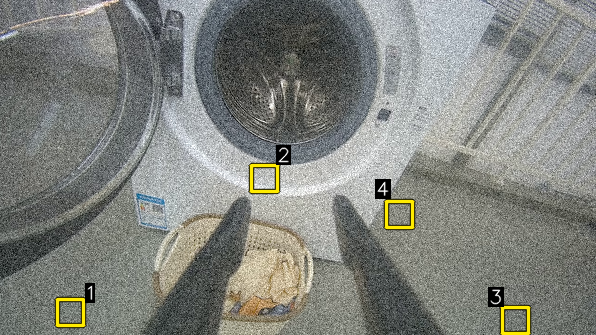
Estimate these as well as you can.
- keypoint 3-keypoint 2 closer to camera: keypoint 2
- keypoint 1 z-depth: 41.4 cm
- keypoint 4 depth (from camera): 95.4 cm
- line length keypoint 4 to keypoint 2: 68.6 cm
